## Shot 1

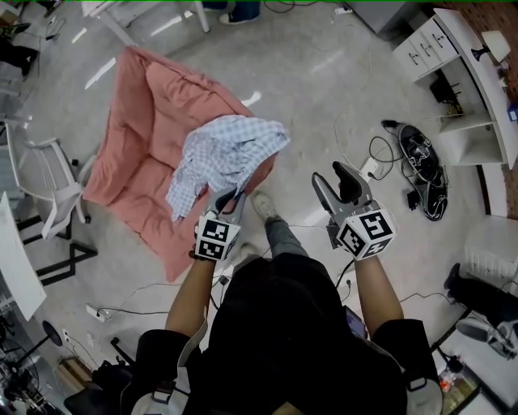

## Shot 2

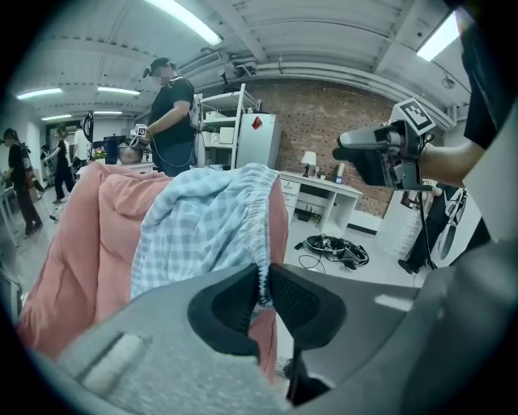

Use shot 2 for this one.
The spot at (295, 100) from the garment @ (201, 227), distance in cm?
Just about 256.6 centimeters.
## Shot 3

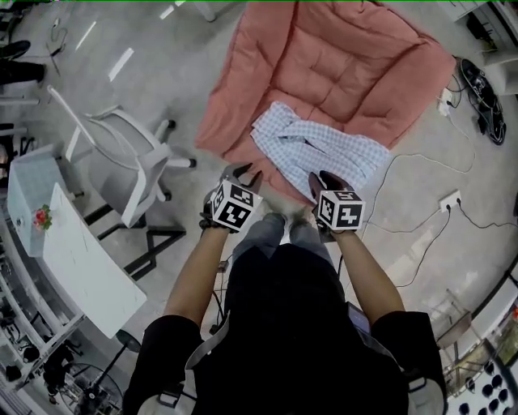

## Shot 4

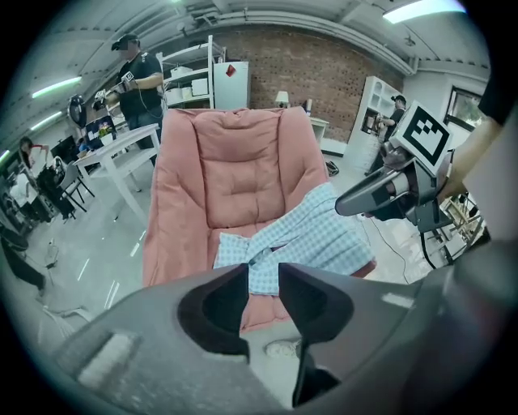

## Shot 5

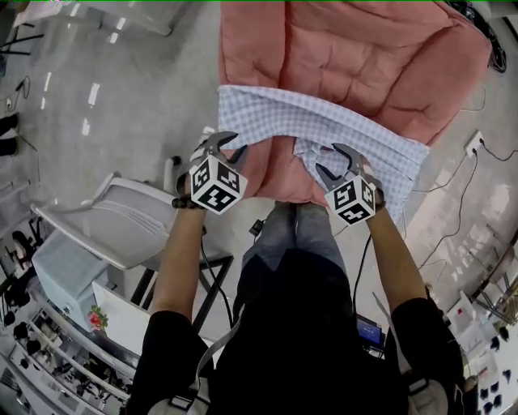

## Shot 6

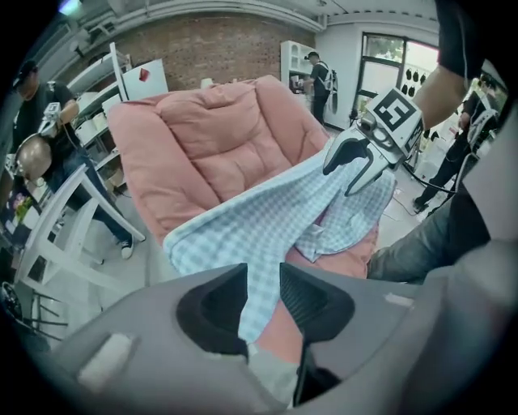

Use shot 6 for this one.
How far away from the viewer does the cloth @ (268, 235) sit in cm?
I'd say 26.4 centimeters.
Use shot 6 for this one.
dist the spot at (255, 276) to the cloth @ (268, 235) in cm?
approx 10.9 centimeters
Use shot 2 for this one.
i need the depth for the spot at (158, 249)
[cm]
The camera is 14.7 centimeters from the spot at (158, 249).
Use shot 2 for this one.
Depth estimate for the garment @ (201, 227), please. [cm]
About 14.4 centimeters.
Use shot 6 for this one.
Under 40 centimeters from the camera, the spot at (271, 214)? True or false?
True.
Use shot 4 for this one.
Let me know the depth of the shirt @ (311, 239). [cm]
I'd estimate 36.2 centimeters.
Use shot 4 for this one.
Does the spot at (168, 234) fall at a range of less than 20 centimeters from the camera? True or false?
False.
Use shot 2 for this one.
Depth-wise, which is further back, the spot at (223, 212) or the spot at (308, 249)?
The spot at (308, 249) is further.
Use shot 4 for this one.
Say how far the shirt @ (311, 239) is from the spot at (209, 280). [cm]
About 36.2 centimeters, straight-line.
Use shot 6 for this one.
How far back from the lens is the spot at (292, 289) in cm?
8.9 centimeters.
